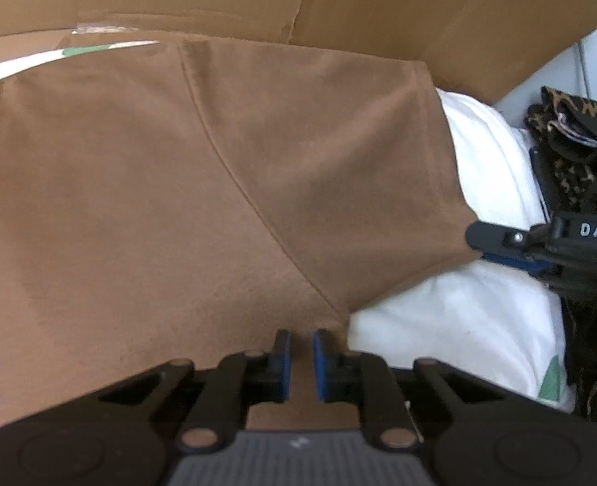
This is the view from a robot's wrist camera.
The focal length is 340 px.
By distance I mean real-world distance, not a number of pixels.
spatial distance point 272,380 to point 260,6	11 in
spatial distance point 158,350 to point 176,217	3 in
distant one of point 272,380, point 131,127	point 131,127
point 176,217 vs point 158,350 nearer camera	point 158,350
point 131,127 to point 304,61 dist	6 in
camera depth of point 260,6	10 in
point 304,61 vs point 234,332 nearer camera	point 234,332
